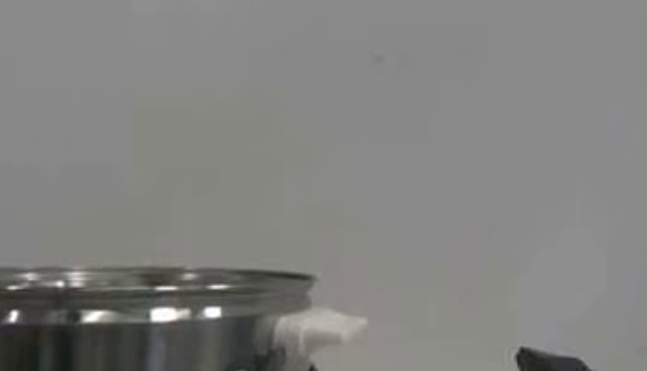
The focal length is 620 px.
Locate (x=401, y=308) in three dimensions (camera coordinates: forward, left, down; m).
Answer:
(0.691, -0.090, 0.141)

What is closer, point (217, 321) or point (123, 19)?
point (217, 321)

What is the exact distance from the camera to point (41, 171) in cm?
82.7

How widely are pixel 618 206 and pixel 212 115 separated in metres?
0.484

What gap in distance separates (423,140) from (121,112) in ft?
1.261

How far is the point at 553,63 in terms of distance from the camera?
67.2 cm

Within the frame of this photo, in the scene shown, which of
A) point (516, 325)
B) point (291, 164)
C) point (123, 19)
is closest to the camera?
point (516, 325)

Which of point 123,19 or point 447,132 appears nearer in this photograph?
point 447,132

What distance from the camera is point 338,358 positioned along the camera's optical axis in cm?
70.4

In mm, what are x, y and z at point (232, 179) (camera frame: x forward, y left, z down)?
(757, 108, -7)

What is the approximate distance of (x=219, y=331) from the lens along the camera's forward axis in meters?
0.342

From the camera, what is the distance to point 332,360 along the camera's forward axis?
0.705 meters

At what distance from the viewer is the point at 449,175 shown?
689mm

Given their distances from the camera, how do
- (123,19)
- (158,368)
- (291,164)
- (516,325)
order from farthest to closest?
(123,19)
(291,164)
(516,325)
(158,368)

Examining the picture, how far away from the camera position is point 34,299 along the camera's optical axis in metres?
0.317

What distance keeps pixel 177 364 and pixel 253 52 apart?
19.93 inches

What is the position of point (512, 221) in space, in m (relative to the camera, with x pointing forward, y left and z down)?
(0.666, -0.210, 0.040)

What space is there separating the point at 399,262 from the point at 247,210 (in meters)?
0.194

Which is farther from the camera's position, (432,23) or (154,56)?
(154,56)

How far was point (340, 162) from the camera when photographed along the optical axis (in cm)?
72.4

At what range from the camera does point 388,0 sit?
2.391 feet

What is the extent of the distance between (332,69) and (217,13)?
0.542 ft

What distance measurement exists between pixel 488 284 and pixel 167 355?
0.432m
